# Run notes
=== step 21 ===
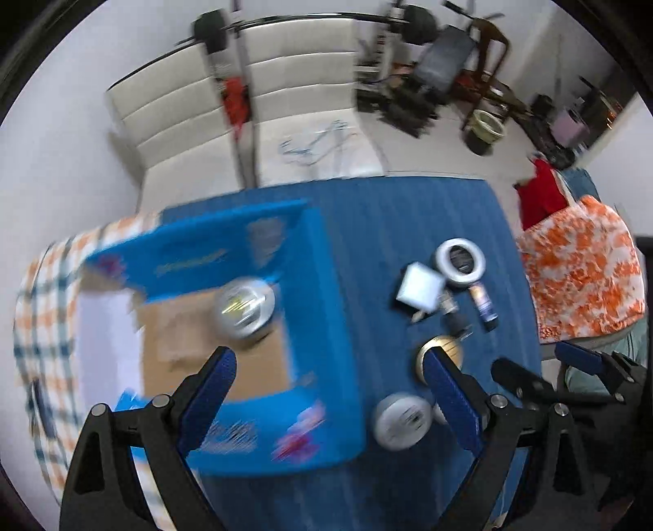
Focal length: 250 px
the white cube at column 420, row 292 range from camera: 32 centimetres.
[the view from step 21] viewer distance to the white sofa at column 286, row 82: 70 centimetres.
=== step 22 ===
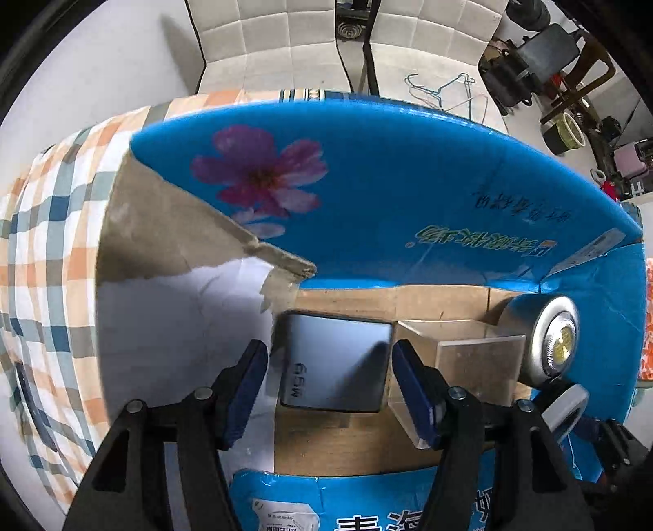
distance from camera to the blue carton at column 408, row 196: 9 centimetres.
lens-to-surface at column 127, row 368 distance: 6 centimetres.
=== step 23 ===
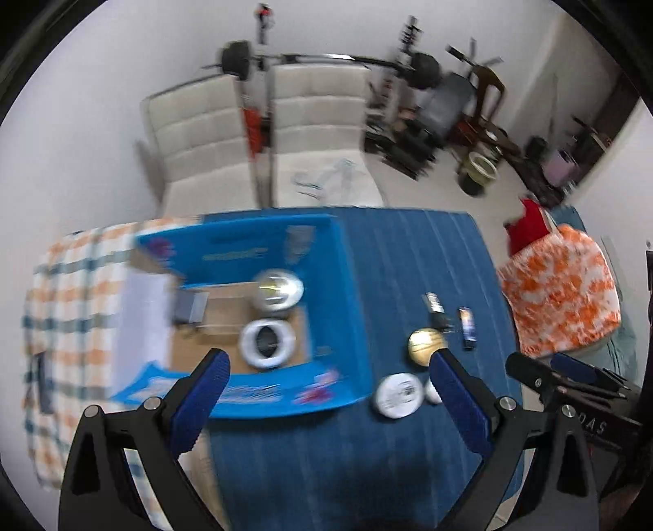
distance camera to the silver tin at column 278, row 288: 35 centimetres.
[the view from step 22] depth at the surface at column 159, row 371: 8 centimetres.
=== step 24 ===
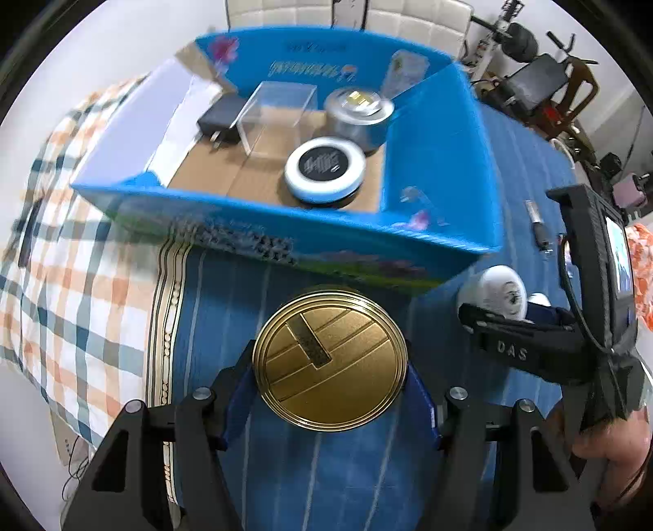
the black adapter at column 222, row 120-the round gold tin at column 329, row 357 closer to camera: The round gold tin.
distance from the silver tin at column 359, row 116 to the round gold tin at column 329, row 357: 22 centimetres.
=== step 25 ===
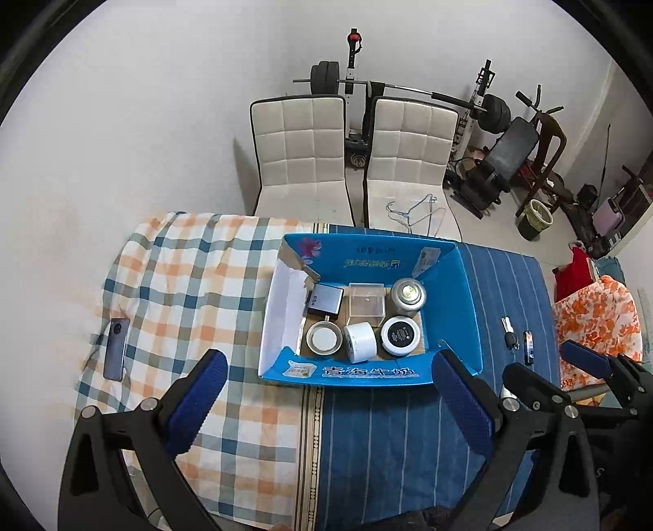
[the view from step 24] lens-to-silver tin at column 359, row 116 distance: 20 centimetres.
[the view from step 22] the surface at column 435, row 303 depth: 16 centimetres.
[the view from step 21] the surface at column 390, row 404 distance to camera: 27 centimetres.
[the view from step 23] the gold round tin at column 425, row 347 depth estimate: 37 centimetres.
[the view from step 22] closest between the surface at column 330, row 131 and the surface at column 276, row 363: The surface at column 330, row 131.
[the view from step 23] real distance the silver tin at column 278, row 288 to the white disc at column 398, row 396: 24 centimetres.
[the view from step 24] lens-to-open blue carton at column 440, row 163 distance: 19 centimetres.
